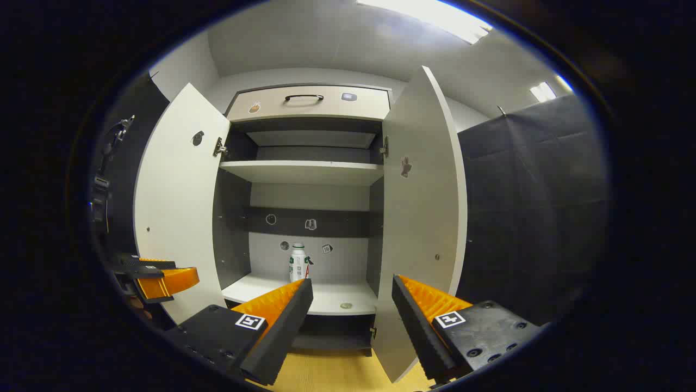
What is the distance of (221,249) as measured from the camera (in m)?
0.401

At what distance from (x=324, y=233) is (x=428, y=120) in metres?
0.540

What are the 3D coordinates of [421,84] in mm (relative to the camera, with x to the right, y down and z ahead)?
(127, -232, 221)

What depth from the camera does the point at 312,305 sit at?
41.0 centimetres

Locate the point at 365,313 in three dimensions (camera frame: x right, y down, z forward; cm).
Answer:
(4.6, 35.0, 38.1)

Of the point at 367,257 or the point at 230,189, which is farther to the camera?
the point at 367,257

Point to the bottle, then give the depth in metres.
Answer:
(297,262), 0.483 metres

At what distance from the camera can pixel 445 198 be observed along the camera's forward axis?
0.626 feet

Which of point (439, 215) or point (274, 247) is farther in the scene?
point (274, 247)

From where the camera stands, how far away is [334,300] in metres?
0.449

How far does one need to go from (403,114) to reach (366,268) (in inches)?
23.77

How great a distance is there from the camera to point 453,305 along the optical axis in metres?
0.077

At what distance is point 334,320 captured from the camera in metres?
0.545

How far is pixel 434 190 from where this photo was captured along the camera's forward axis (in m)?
0.217

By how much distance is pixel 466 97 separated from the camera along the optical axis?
5.672ft

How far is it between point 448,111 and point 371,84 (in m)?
2.110

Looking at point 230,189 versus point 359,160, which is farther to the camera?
point 359,160

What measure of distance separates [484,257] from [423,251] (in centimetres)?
92.1
